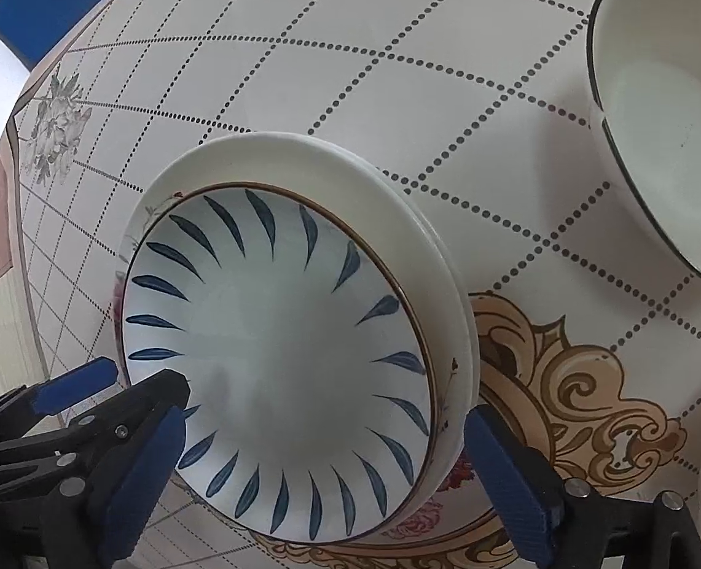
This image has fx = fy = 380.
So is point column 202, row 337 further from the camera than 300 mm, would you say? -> nope
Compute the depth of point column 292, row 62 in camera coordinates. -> 175 mm
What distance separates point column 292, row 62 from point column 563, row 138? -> 138 mm
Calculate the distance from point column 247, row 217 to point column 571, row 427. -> 176 mm
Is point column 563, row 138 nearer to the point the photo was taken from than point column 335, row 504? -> yep
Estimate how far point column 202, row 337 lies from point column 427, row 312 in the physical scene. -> 129 mm
